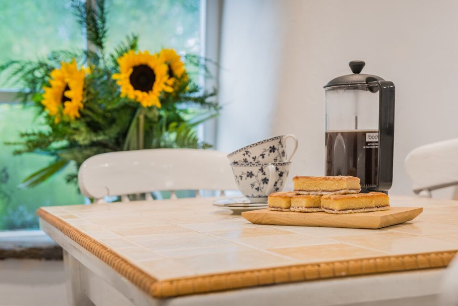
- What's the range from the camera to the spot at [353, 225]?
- About 97.0 centimeters from the camera.
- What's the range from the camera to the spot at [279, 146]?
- About 118.2 centimeters from the camera.
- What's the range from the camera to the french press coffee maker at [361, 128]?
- About 121.0 centimeters from the camera.
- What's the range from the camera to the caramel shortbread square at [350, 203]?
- About 99.3 centimeters from the camera.
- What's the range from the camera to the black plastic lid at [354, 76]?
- About 114.8 centimeters from the camera.
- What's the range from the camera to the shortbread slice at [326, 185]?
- About 102.2 centimeters from the camera.
